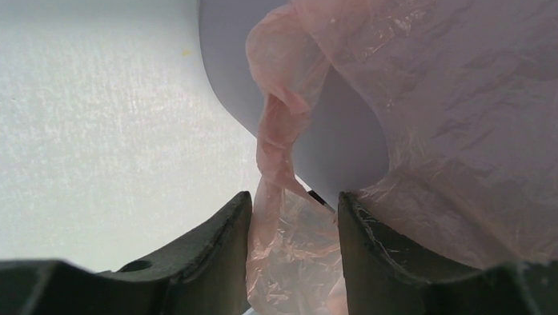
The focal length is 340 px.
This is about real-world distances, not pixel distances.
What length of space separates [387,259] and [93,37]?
174 millimetres

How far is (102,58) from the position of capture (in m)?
0.183

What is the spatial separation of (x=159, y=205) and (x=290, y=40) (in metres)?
0.174

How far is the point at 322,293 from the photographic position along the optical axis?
14.6 cm

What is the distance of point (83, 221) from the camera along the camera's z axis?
22.2 centimetres

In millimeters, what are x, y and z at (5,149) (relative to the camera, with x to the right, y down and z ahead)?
(-134, -4, 175)

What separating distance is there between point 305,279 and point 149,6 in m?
0.159

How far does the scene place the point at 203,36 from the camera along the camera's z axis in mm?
208

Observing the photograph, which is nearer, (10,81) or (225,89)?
(10,81)

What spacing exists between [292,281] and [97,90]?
0.143 metres

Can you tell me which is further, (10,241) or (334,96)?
(10,241)

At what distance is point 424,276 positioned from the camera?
63 millimetres

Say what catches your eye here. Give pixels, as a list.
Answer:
- film (295, 257)

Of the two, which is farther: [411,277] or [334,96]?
[334,96]

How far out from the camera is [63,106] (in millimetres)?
183

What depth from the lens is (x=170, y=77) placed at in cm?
21.3

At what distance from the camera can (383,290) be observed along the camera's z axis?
6.8 centimetres

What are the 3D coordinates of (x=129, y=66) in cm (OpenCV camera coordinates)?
(-8.2, -5.0, 19.4)
